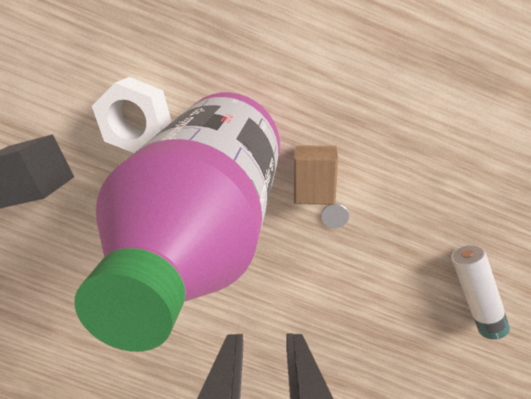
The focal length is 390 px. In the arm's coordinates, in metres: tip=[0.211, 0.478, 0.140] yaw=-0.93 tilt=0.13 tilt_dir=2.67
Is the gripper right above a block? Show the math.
Block: at (315, 174)
Spot straight below the gripper: (291, 161)
Gap right in the image ~ 0.016 m
Gap up in the image ~ 0.002 m
Image right, in the arm's axes = (cos(yaw), sin(yaw)) = (cos(-0.93), sin(-0.93)) = (0.598, -0.802)
Image up, in the arm's axes = (-sin(yaw), cos(yaw)) = (0.802, 0.598)
Move = gap right * image right + gap up * image up = 0.016 * (0.598, -0.802) + 0.002 * (0.802, 0.598) = (0.011, -0.012) m
Target = tip + move = (0.211, 0.478) + (0.011, -0.012) = (0.222, 0.466) m
Length of the move = sqrt(0.011**2 + (-0.012)**2) = 0.016 m
Lined up (within 0.02 m)? 0.016 < 0.02, so yes
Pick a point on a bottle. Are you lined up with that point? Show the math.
Bottle: at (179, 219)
Spot straight below the gripper: (291, 161)
Gap right in the image ~ -0.030 m
Gap up in the image ~ 0.028 m (as if seen from straight overhead; perspective puts the point's pixel below the landing spot)
Image right, in the arm's axes = (cos(yaw), sin(yaw)) = (cos(-0.93), sin(-0.93)) = (0.598, -0.802)
Image up, in the arm's axes = (-sin(yaw), cos(yaw)) = (0.802, 0.598)
Move = gap right * image right + gap up * image up = -0.030 * (0.598, -0.802) + 0.028 * (0.802, 0.598) = (0.005, 0.041) m
Target = tip + move = (0.211, 0.478) + (0.005, 0.041) = (0.216, 0.519) m
Length of the move = sqrt(0.005**2 + 0.041**2) = 0.041 m
Lined up (within 0.02 m)? 0.041 >= 0.02, so no
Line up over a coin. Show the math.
Coin: at (335, 215)
Spot straight below the gripper: (291, 161)
Gap right in the image ~ 0.032 m
Gap up in the image ~ -0.038 m
Image right, in the arm's axes = (cos(yaw), sin(yaw)) = (cos(-0.93), sin(-0.93)) = (0.598, -0.802)
Image up, in the arm's axes = (-sin(yaw), cos(yaw)) = (0.802, 0.598)
Move = gap right * image right + gap up * image up = 0.032 * (0.598, -0.802) + (-0.038) * (0.802, 0.598) = (-0.011, -0.048) m
Target = tip + move = (0.211, 0.478) + (-0.011, -0.048) = (0.200, 0.430) m
Length of the move = sqrt((-0.011)**2 + (-0.048)**2) = 0.049 m
Lined up before moving (within 0.02 m)? 0.049 >= 0.02, so no
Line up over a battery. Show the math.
Battery: at (480, 291)
Spot straight below the gripper: (291, 161)
Gap right in the image ~ 0.130 m
Gap up in the image ~ -0.080 m
Image right, in the arm's axes = (cos(yaw), sin(yaw)) = (cos(-0.93), sin(-0.93)) = (0.598, -0.802)
Image up, in the arm's axes = (-sin(yaw), cos(yaw)) = (0.802, 0.598)
Move = gap right * image right + gap up * image up = 0.130 * (0.598, -0.802) + (-0.080) * (0.802, 0.598) = (0.014, -0.152) m
Target = tip + move = (0.211, 0.478) + (0.014, -0.152) = (0.225, 0.326) m
Length of the move = sqrt(0.014**2 + (-0.152)**2) = 0.153 m
Lined up before moving (within 0.02 m)? 0.153 >= 0.02, so no
